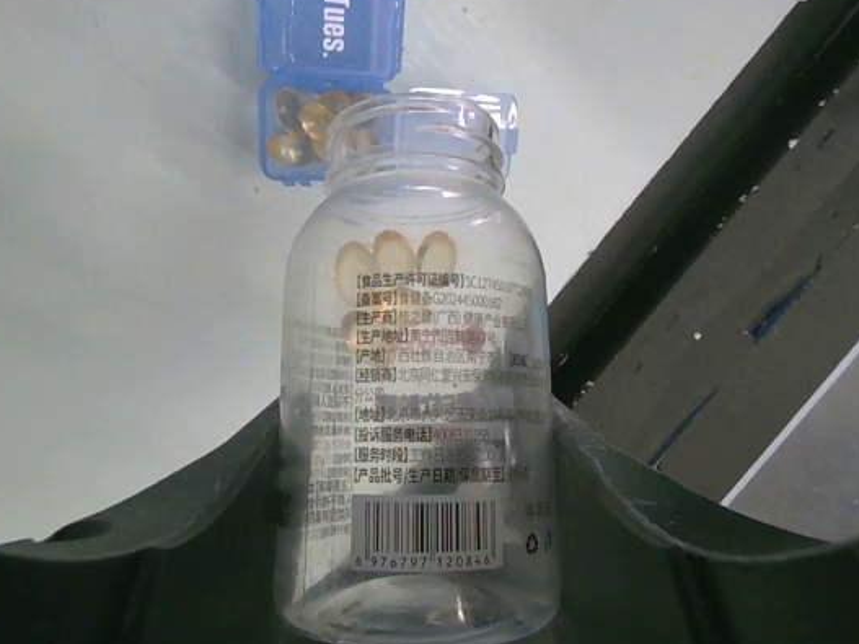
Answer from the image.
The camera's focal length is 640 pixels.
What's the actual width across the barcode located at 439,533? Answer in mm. approx. 10 millimeters
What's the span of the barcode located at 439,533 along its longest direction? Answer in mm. approx. 23 millimeters
